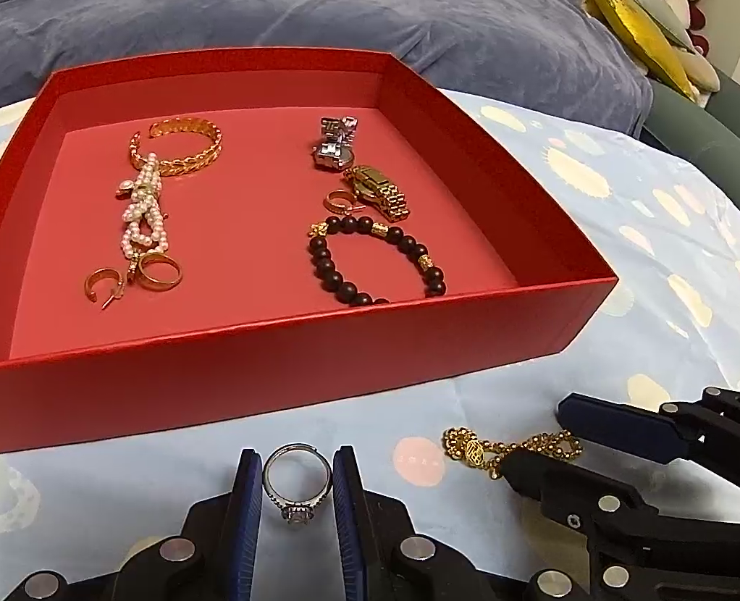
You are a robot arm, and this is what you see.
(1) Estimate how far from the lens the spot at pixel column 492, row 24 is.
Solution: Approx. 81.6 cm
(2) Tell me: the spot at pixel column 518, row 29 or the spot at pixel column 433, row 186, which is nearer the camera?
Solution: The spot at pixel column 433, row 186
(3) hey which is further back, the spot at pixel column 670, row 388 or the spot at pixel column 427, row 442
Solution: The spot at pixel column 670, row 388
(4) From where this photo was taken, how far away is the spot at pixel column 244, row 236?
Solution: Approx. 20.3 cm
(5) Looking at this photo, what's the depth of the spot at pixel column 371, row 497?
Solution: Approx. 9.5 cm
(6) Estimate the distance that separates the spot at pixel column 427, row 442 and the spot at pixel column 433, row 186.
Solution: Approx. 16.6 cm
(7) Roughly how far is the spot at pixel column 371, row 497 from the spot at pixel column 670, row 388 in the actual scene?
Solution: Approx. 20.0 cm
